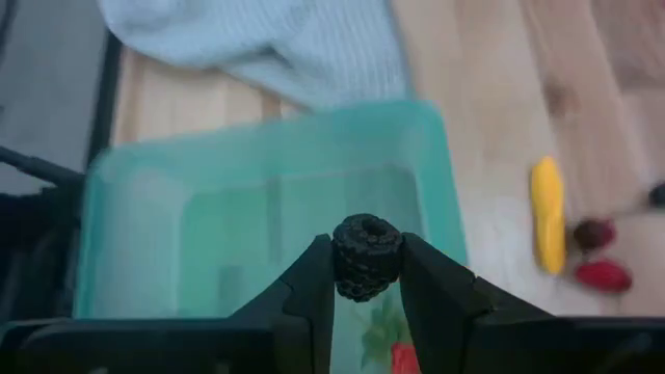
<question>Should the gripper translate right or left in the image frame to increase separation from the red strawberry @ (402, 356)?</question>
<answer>Left</answer>
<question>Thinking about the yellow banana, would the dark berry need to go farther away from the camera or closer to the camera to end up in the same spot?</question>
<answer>Farther</answer>
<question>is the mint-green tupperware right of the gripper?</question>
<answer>No</answer>
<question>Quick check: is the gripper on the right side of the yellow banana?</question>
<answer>No</answer>
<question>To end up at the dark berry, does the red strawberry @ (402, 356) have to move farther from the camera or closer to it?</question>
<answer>Closer</answer>
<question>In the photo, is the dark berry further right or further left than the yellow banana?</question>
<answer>Left</answer>
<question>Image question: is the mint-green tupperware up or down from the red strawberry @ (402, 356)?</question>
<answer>Up</answer>
